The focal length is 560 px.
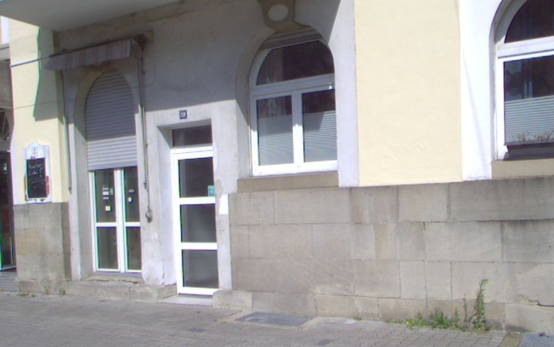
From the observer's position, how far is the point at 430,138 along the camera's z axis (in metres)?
6.17

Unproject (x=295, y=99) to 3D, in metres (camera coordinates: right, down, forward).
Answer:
(0.29, -1.11, 9.03)

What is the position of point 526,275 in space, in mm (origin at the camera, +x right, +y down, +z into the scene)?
(2531, 990, 5526)

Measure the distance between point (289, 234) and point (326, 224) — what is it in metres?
0.54

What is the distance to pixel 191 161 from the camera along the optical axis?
9131 mm

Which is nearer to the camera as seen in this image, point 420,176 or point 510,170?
point 510,170

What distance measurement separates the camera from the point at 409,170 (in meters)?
6.31

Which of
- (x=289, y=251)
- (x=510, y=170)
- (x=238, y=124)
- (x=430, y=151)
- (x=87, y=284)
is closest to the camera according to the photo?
(x=510, y=170)

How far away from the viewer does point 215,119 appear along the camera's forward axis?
7856mm

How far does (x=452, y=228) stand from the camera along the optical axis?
19.5ft

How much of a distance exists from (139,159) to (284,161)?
233 cm

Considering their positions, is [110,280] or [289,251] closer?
[289,251]

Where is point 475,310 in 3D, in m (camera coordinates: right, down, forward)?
(2.11, 1.39, 5.77)

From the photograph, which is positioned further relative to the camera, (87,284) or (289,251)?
(87,284)

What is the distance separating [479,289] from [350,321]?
4.99ft

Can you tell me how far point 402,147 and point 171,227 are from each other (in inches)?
152

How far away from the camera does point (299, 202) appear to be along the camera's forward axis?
6943mm

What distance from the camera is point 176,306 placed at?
308 inches

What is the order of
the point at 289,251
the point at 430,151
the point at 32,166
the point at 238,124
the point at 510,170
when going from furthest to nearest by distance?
1. the point at 32,166
2. the point at 238,124
3. the point at 289,251
4. the point at 430,151
5. the point at 510,170

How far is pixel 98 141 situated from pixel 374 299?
212 inches

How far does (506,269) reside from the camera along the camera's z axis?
5.63 m

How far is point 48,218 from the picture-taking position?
9.48 metres

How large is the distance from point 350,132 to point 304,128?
0.97m
